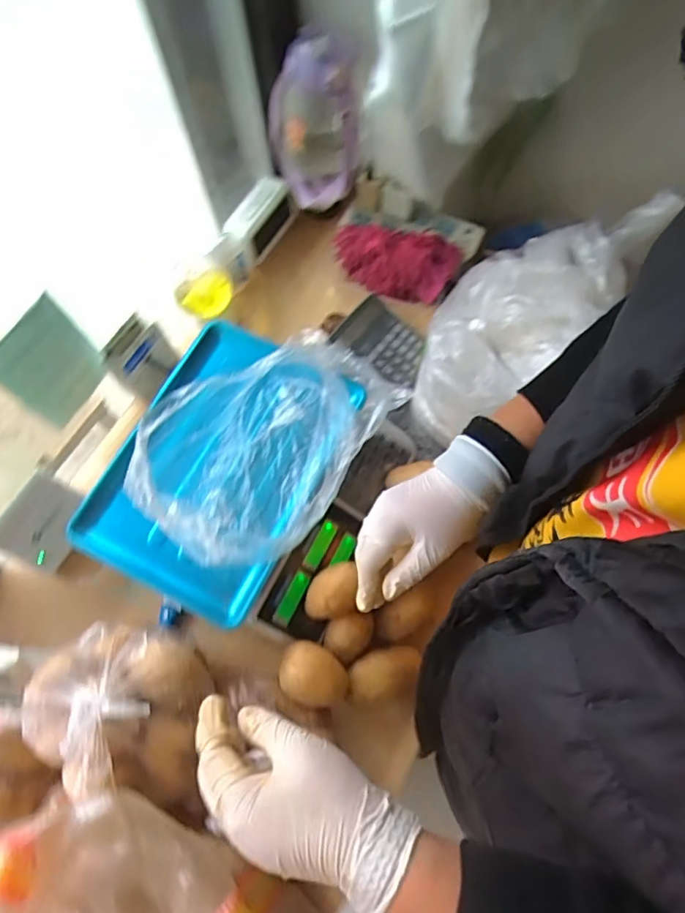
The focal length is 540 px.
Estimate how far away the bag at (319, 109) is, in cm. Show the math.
Edge pixels: (313, 29), (313, 212)
Physical size ~ 26.8 cm
Size in pixels = 212 - 29 = 183 px
Depth = focal length * physical size / size in pixels = 540 * 26.8 / 183 = 79.1 cm
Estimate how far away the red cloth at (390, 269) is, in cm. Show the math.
Edge pixels: (334, 244), (461, 267)
Physical size ~ 20.5 cm
Size in pixels = sqrt((461 - 334)**2 + (267 - 244)**2) = 129 px
Depth = focal length * physical size / size in pixels = 540 * 20.5 / 129 = 85.8 cm
